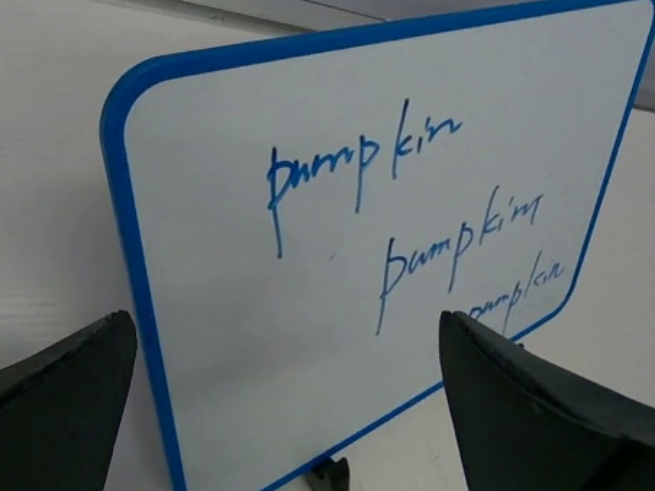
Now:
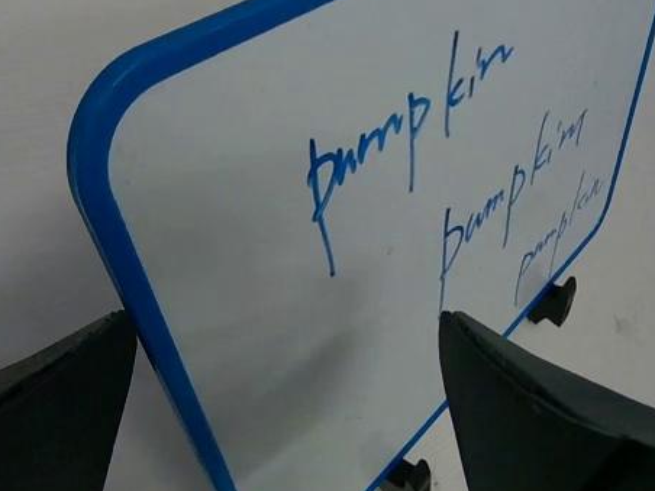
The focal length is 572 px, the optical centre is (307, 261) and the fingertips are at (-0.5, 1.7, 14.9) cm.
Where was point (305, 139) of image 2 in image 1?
[268, 145]
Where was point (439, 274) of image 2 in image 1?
[380, 293]
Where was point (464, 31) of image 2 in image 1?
[414, 100]
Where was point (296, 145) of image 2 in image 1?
[262, 146]
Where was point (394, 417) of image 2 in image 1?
[329, 415]
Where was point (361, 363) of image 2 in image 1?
[297, 346]
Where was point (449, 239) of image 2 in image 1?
[392, 266]
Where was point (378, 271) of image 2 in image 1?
[321, 270]
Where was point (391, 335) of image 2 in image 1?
[329, 331]
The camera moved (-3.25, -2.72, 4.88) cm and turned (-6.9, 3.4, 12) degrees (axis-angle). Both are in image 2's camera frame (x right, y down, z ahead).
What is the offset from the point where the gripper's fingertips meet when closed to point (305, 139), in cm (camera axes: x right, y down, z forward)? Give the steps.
Match in image 1: (268, 145)
Lens distortion: small
With the camera's turn undone = (268, 145) rotated by (6.9, -3.4, -12) degrees = (201, 85)
Parallax in x = 201 − 305 = -104 px
Pixels from centre = 201 − 307 = -106 px
Depth = (focal length × move right − pixels from centre × move ahead) ÷ parallax = (572 × (-3.25) − (-106) × 4.88) ÷ (-104) = (-1859 − (-517.28)) ÷ (-104) = -1341.72 ÷ (-104) = 12.9 cm
Right of the camera = (x − centre x) × depth ÷ focal length = (305 − 307) × 12.9 ÷ 572 = 0.0 cm
Down from the camera = (y − centre y) × depth ÷ focal length = (139 − 261) × 12.9 ÷ 572 = -2.8 cm
From the fingertips = (right, down, depth) − fingertips = (0.0, -2.8, 12.9) − (-0.5, 1.7, 14.9) = (0.5, -4.5, -2.0) cm
Between the fingers? no
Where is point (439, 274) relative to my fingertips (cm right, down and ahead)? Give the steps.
Match in image 1: (380, 293)
Lens distortion: small
With the camera's turn undone = (380, 293) rotated by (6.9, -3.4, -12) degrees = (344, 212)
Parallax in x = 344 − 439 = -95 px
Pixels from centre = 344 − 307 = 37 px
Depth = (focal length × move right − pixels from centre × move ahead) ÷ parallax = (572 × (-3.25) − 37 × 4.88) ÷ (-95) = (-1859 − 180.56) ÷ (-95) = -2039.56 ÷ (-95) = 21.5 cm
Right of the camera = (x − centre x) × depth ÷ focal length = (439 − 307) × 21.5 ÷ 572 = 5.0 cm
Down from the camera = (y − centre y) × depth ÷ focal length = (274 − 261) × 21.5 ÷ 572 = 0.5 cm
From the fingertips = (right, down, depth) − fingertips = (5.0, 0.5, 21.5) − (-0.5, 1.7, 14.9) = (5.5, -1.2, 6.6) cm
Between the fingers? no
